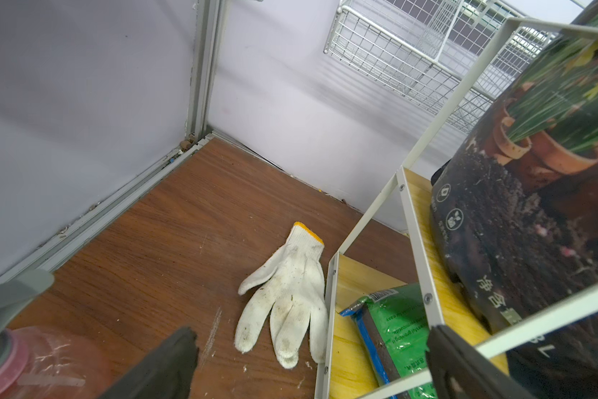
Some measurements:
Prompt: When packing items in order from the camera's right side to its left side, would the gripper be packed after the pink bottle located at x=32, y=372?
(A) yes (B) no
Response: (B)

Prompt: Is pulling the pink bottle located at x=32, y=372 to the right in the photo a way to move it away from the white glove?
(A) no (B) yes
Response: (A)

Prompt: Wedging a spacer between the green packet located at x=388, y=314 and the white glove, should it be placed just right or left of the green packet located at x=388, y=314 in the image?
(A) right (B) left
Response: (B)

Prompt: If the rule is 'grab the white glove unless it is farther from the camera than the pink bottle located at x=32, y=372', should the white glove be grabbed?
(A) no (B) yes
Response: (A)

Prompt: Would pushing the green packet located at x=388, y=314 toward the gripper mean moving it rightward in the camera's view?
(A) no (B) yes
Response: (A)

